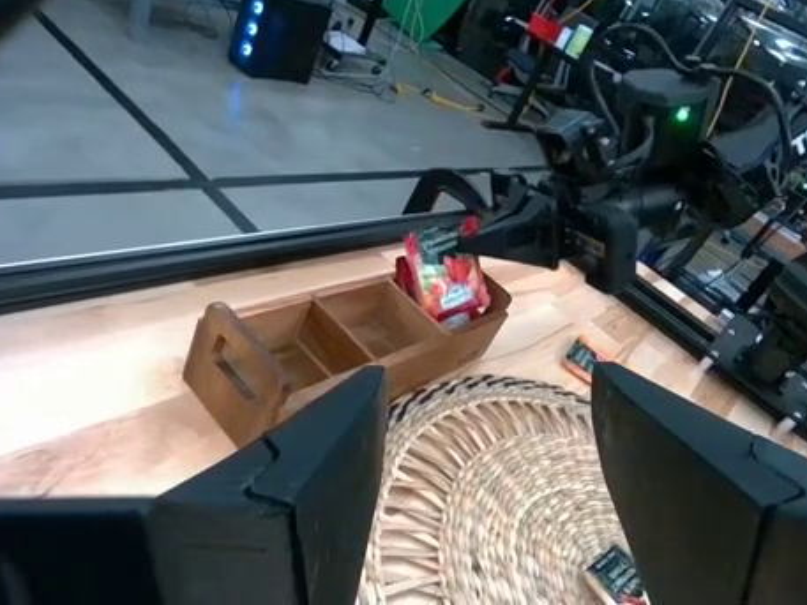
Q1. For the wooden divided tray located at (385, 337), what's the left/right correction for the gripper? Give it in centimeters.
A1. 5.5 cm to the left

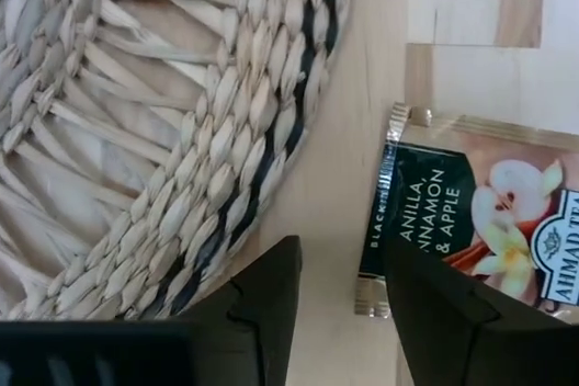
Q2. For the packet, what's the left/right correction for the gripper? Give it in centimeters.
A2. 4.6 cm to the right

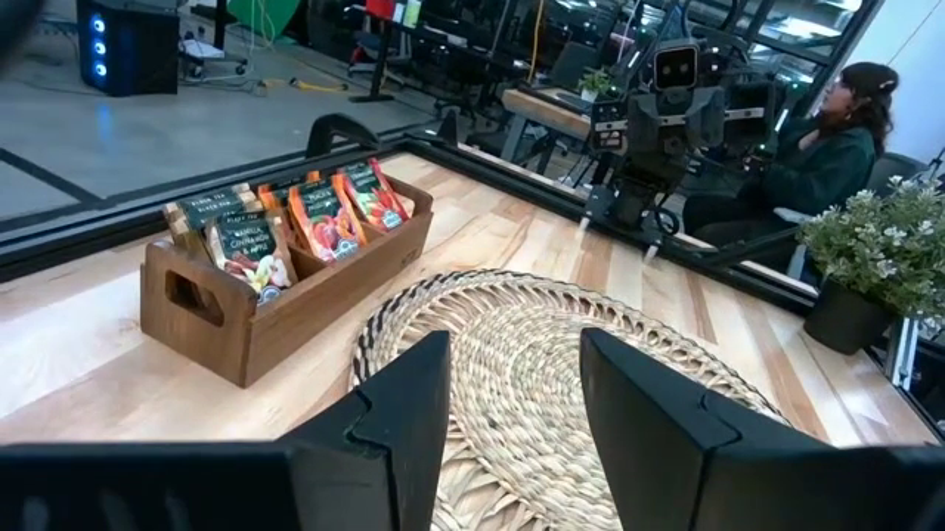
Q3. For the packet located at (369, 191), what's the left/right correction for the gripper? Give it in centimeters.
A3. 10.6 cm to the left

